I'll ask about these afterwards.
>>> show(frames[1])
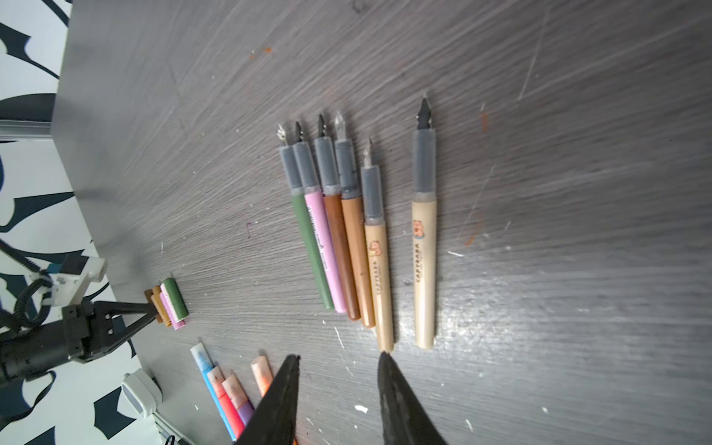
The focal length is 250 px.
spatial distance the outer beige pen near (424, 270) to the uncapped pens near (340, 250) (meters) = 0.052
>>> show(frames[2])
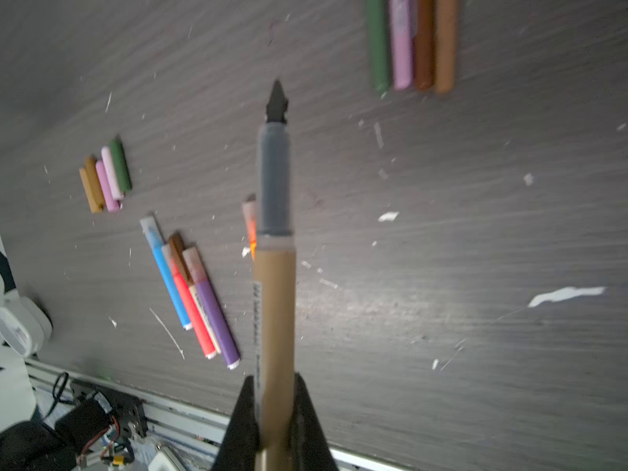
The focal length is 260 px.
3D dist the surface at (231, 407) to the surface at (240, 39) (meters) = 0.367
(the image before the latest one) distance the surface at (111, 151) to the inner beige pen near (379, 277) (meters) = 0.474
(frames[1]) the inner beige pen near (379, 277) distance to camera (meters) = 0.145
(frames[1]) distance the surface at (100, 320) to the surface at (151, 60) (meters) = 0.338
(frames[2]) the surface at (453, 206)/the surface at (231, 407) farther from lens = surface at (231, 407)
